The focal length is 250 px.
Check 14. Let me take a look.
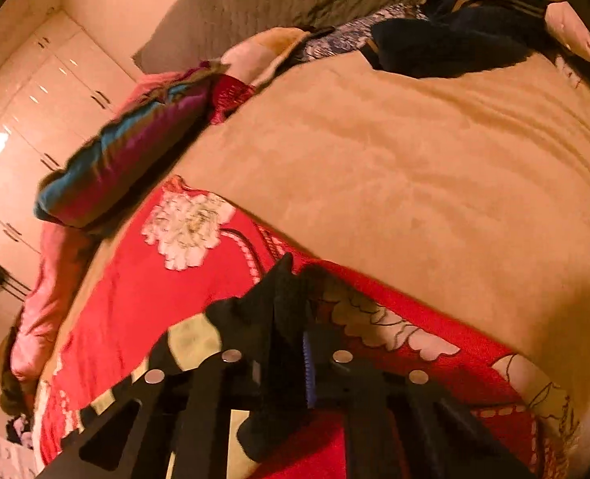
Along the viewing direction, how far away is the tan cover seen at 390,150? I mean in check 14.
0.180 metres

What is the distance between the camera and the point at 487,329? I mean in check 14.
0.084 metres

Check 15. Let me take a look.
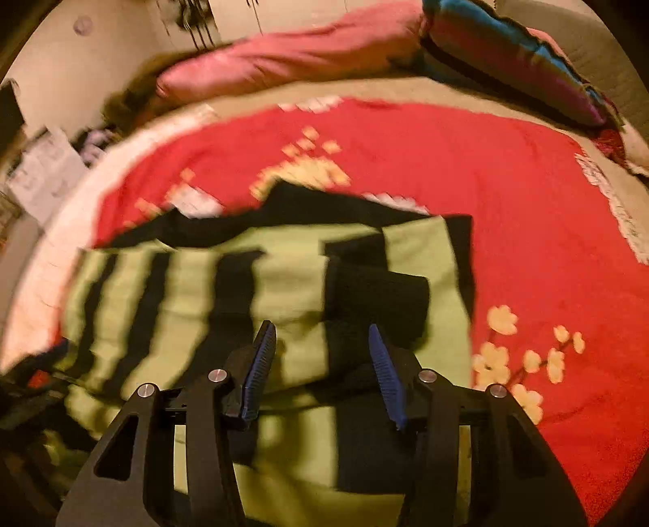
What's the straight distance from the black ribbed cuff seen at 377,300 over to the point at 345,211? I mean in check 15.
0.091 metres

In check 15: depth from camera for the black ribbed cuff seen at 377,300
0.120 metres

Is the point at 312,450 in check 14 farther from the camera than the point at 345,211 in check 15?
No

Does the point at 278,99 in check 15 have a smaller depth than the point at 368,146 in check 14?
No

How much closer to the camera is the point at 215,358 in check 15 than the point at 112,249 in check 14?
0.355 metres

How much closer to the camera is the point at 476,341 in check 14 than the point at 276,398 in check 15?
0.036 metres

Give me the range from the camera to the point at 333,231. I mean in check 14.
0.168 metres

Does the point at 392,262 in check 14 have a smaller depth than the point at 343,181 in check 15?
Yes

